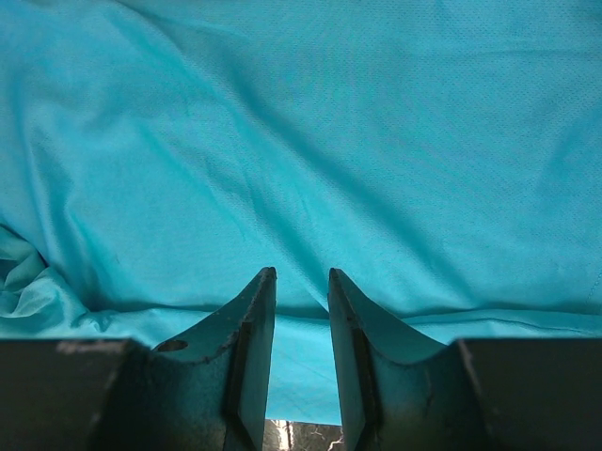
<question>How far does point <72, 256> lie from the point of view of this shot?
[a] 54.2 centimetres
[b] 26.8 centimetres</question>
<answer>[b] 26.8 centimetres</answer>
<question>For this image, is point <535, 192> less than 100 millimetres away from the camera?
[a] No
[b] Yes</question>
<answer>[a] No</answer>
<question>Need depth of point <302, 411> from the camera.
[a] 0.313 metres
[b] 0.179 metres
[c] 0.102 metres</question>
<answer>[a] 0.313 metres</answer>
